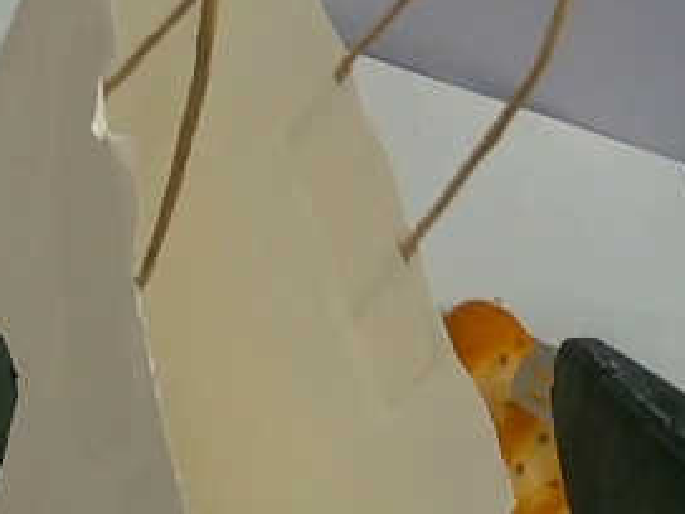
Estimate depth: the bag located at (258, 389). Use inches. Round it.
15 inches
